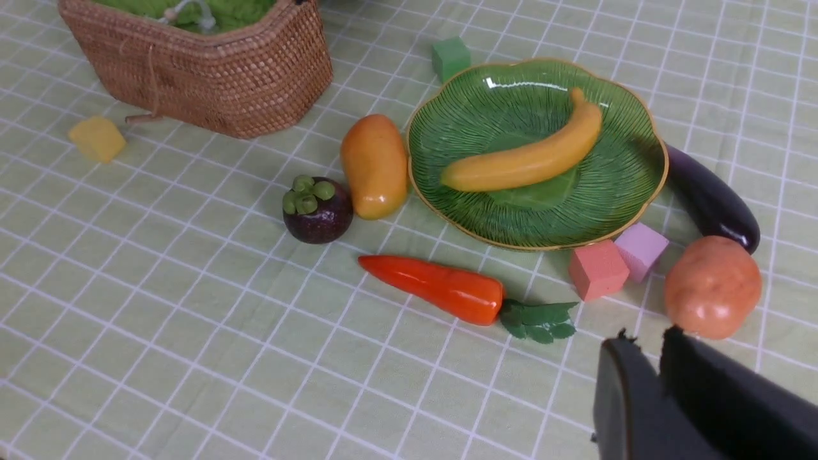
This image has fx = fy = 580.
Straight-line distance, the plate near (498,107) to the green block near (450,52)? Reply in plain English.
As the crow flies, the plate near (498,107) to the green block near (450,52) is 3.6 inches.

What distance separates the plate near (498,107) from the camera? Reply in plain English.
Along the camera's viewing axis, the plate near (498,107) is 25.2 inches out.

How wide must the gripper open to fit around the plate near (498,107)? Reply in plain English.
The plate near (498,107) is approximately 9.8 inches in width.

